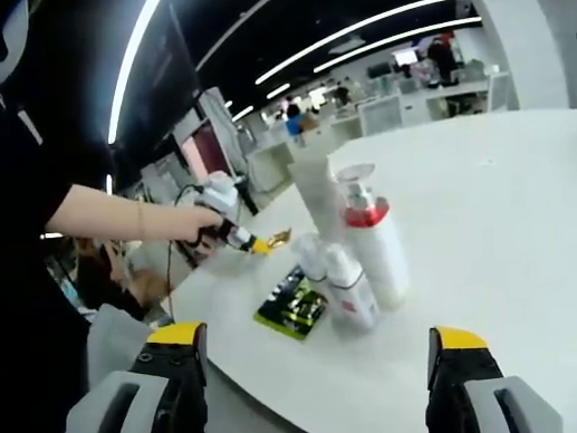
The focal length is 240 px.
The distance between the lens and the spot at pixel [167, 96] is 664 mm.
The distance between the lens and the spot at pixel [473, 233] is 266 mm.
The distance between the lens and the spot at pixel [297, 223] is 587 mm.
The distance between the lens and the spot at pixel [279, 155] is 3859 mm.
The distance between the lens and the spot at pixel [319, 172] is 226 mm.
The distance between the lens and the spot at pixel [272, 234] is 601 mm.
